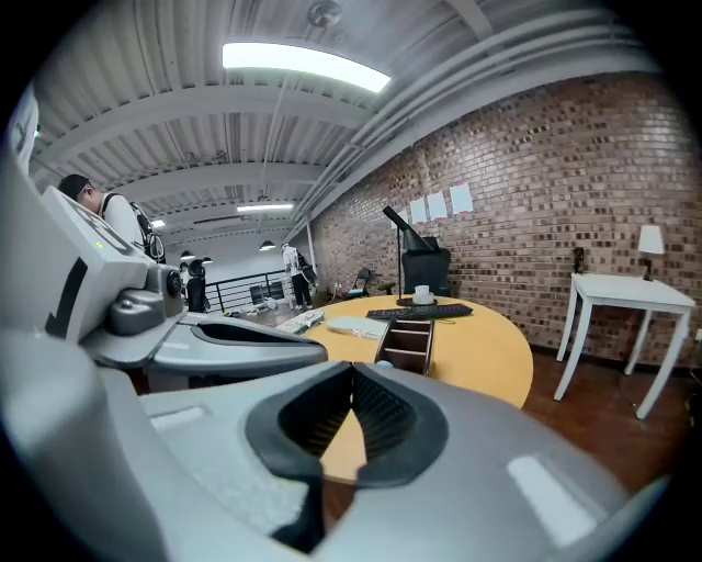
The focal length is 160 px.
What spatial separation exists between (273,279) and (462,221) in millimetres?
4690

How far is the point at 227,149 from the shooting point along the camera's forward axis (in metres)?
1.811

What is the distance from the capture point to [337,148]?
8.128ft

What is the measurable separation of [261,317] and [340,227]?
2.674m

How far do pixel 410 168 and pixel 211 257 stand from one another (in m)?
5.832

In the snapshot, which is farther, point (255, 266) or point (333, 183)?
point (255, 266)

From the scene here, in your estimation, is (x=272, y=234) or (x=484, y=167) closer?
(x=484, y=167)

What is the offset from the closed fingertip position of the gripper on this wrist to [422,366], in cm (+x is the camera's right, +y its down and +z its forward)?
(13.9, 11.2, 17.3)

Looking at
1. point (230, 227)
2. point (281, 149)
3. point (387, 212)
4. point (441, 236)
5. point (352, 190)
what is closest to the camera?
point (387, 212)

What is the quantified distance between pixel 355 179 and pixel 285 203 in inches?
64.21

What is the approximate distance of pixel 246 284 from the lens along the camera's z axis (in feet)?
14.201

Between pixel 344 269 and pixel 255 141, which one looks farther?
pixel 344 269

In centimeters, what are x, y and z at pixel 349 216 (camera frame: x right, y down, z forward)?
(-7.4, -123.4, 318.2)

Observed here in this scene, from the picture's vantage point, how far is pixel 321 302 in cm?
397.2

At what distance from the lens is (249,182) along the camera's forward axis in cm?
241.8

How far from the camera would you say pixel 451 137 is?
131.1 cm

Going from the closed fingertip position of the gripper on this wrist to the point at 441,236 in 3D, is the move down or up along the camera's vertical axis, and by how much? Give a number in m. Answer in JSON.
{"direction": "up", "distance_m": 0.539}

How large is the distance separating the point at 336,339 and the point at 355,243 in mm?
2753

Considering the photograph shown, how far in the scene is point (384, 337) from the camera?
338 millimetres

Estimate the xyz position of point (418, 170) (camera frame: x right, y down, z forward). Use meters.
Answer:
(0.812, -1.343, 1.771)

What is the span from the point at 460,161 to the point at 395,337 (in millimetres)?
1952

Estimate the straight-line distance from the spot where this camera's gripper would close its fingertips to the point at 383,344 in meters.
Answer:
0.248

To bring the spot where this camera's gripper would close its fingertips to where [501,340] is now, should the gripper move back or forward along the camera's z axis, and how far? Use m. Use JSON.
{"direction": "forward", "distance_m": 0.270}

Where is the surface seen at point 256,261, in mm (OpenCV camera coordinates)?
(-3163, -554, 4953)

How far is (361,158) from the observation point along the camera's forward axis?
2.510 metres

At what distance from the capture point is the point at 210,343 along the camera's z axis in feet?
0.226

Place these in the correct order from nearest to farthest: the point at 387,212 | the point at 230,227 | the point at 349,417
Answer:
the point at 349,417 < the point at 387,212 < the point at 230,227
